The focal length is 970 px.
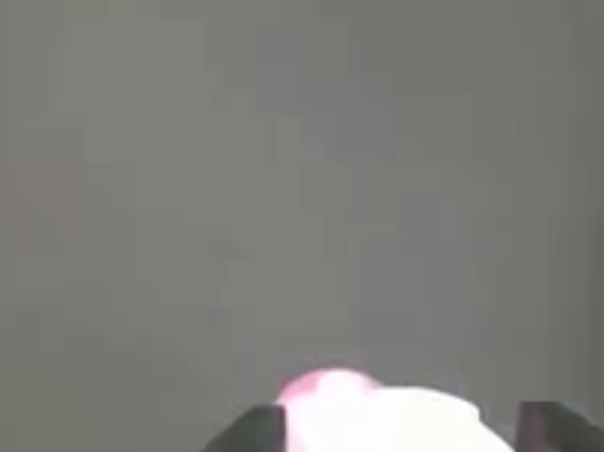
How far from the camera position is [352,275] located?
12.12 inches

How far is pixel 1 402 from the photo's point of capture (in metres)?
0.282

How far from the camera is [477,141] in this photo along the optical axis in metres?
0.323

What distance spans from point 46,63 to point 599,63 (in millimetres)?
185

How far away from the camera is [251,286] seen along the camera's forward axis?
30.1cm

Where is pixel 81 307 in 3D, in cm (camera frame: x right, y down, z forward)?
(-6.6, 2.5, 29.0)

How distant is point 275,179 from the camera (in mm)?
308

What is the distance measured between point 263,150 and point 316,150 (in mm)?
17

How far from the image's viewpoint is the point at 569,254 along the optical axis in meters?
0.323

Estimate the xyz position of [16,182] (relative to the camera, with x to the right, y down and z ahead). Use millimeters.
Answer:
(-86, -13, 292)

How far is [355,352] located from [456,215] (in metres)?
0.057

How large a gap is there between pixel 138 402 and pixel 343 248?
0.263ft

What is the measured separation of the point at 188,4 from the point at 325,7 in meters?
0.045

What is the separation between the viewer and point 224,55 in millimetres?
311

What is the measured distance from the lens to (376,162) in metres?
0.315

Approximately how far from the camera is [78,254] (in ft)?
0.960

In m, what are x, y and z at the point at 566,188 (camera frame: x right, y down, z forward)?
(0.089, -0.012, 0.327)

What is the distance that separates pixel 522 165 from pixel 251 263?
0.098 meters
